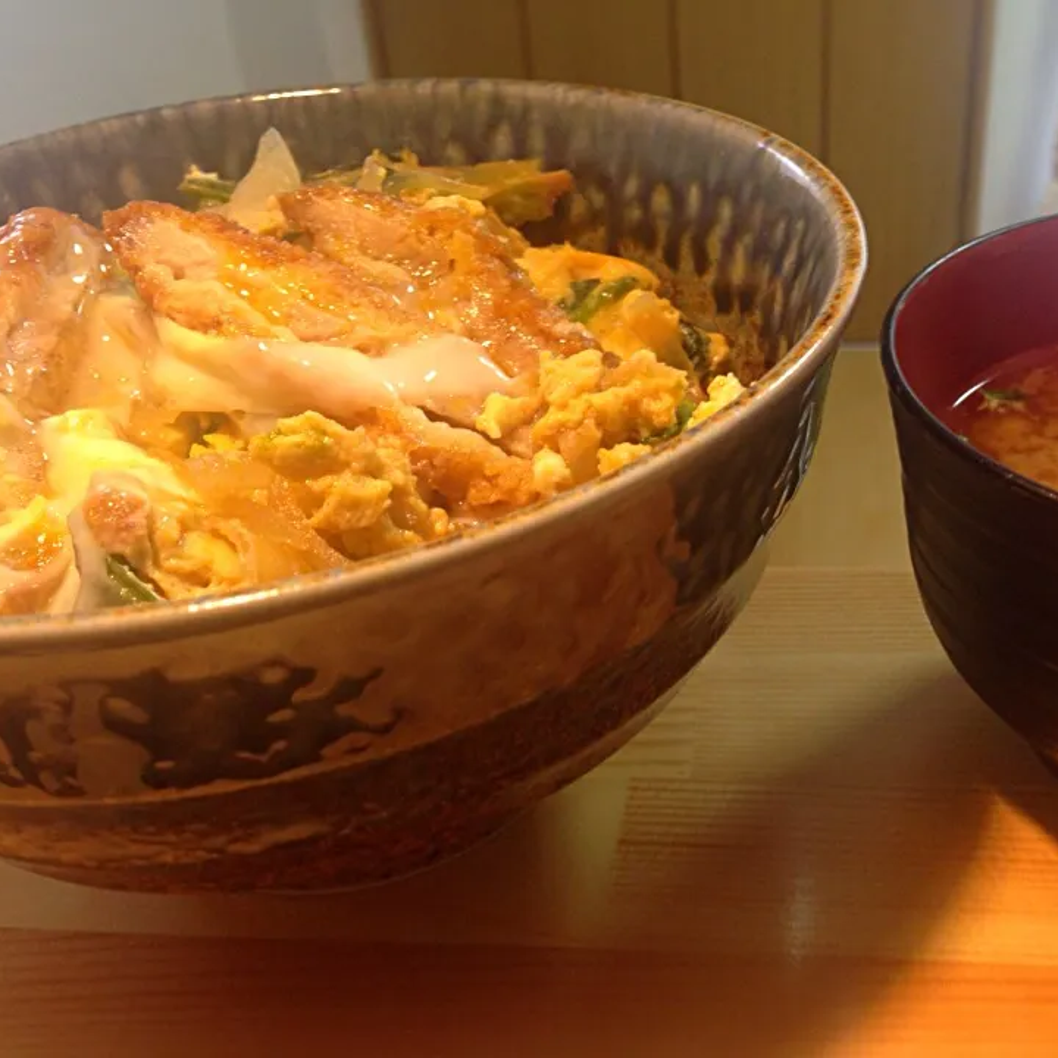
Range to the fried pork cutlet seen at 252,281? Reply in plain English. Judging by eye, the fried pork cutlet seen at 252,281 is 317 mm from the camera.
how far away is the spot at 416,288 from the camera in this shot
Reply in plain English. Relative to the camera, the spot at 416,288 sits at a depth of 334 mm.
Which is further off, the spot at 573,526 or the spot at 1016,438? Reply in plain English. Seen from the camera, of the spot at 573,526 and the spot at 1016,438 the further one is the spot at 1016,438.
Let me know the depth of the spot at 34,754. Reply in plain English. In this image, the depth of the spot at 34,754 is roughly 253 mm.
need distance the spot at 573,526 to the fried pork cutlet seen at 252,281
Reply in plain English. The 3D distance between the spot at 573,526 and the fried pork cutlet seen at 252,281 comes to 93 mm.
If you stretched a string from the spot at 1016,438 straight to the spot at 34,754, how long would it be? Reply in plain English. Between the spot at 1016,438 and the spot at 34,754, the distance is 195 mm.
